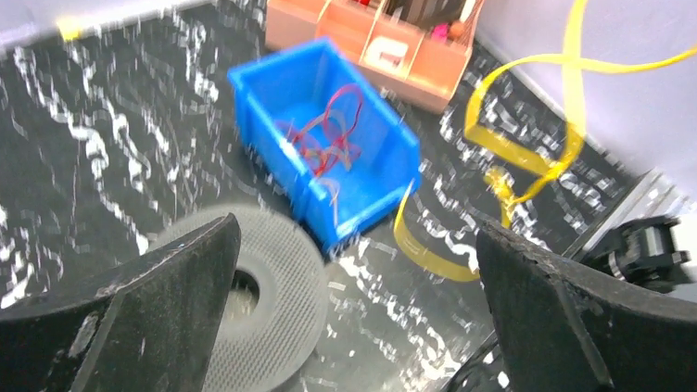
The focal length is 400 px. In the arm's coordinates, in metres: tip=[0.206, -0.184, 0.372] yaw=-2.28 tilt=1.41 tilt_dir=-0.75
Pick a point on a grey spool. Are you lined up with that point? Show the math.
Grey spool: at (265, 343)
Where the gripper would land, going straight down: (282, 337)
Gap right in the image: about -0.015 m
Gap up in the image: about -0.006 m
Image right, in the arm's axes = (cos(yaw), sin(yaw)) = (cos(-2.28), sin(-2.28)) = (-0.651, -0.759)
Image up, in the arm's axes = (-sin(yaw), cos(yaw)) = (0.759, -0.651)
Move = gap right * image right + gap up * image up = -0.015 * (-0.651, -0.759) + (-0.006) * (0.759, -0.651) = (0.005, 0.015) m
New position = tip + move = (0.206, -0.184) + (0.005, 0.015) = (0.211, -0.169) m
Length of the move = sqrt(0.005^2 + 0.015^2) = 0.016 m
Lined up (within 0.02 m)? 0.016 < 0.02, so yes
